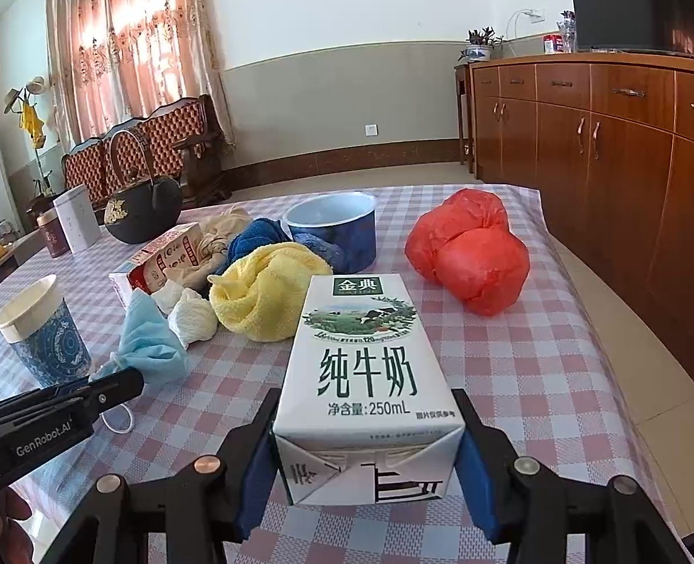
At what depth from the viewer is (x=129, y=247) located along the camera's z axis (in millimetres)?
511

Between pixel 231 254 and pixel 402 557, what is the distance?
0.272 meters

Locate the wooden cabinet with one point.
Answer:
(676, 197)

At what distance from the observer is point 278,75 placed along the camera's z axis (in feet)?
7.362

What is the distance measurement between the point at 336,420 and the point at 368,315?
62 millimetres

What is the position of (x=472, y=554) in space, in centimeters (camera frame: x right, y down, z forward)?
(4.6, 10.2, 9.6)

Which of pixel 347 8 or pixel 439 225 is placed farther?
pixel 347 8

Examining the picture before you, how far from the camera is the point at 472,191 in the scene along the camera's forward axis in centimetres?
25.1

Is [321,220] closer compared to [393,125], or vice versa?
[321,220]

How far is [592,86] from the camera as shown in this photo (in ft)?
2.620

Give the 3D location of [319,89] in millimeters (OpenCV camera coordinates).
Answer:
(-217, -1418, 2302)

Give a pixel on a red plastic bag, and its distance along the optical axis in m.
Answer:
(470, 255), 0.212 m

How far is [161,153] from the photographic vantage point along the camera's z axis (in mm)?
2296

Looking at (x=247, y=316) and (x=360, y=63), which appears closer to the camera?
(x=247, y=316)

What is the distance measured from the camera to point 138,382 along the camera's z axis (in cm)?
18.3

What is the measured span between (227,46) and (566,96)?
7.656 ft

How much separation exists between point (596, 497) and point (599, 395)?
114 millimetres

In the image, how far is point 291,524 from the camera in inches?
4.76

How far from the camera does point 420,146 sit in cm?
251.8
